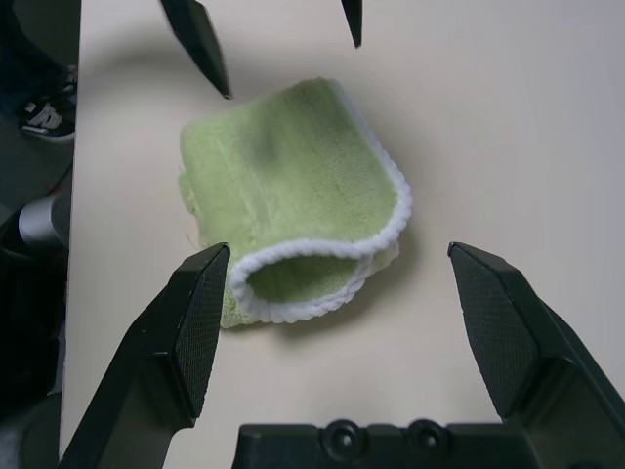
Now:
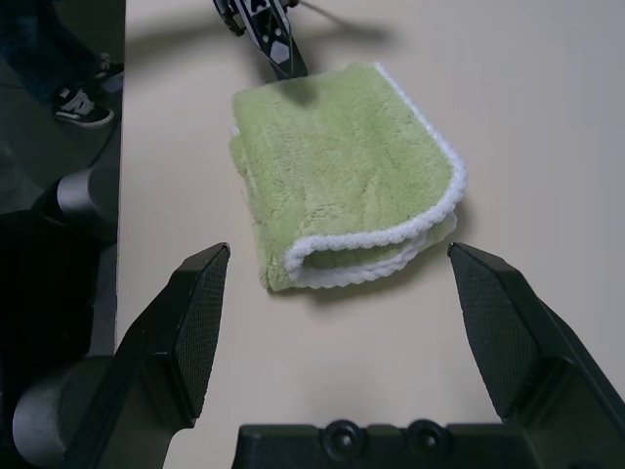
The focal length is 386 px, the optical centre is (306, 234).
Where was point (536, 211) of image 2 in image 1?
[481, 242]
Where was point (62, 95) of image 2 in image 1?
[28, 109]
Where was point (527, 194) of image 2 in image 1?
[473, 225]
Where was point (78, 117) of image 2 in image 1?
[46, 132]
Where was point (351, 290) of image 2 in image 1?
[301, 327]
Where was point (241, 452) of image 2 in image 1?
on the gripper
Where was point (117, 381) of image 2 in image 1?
on the gripper
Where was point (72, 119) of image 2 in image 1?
[40, 134]
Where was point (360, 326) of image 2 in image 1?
[314, 362]
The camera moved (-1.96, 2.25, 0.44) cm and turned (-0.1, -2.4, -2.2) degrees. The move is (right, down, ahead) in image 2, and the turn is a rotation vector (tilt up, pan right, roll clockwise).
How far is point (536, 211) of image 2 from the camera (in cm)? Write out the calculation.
Match in image 1: (481, 242)
Lens distortion: small
With the camera's turn undone = (481, 242) rotated by (0.1, 2.4, 2.2) degrees = (500, 249)
Parallax in y = 249 - 211 = 38 px
Pixels from centre = 249 - 234 = 15 px
Depth = (focal length * move down - pixels from centre * move ahead) / parallax = (386 * 2.25 - 15 * 0.44) / 38 = (868.5 - 6.6) / 38 = 861.9 / 38 = 22.7 cm
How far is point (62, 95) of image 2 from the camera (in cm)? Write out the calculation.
Match in image 1: (28, 109)
Lens distortion: small
With the camera's turn undone = (28, 109) rotated by (0.1, 2.4, 2.2) degrees = (57, 102)
Parallax in y = 102 - 95 = 7 px, too small to triangulate
Depth by eye ~ 117.3 cm
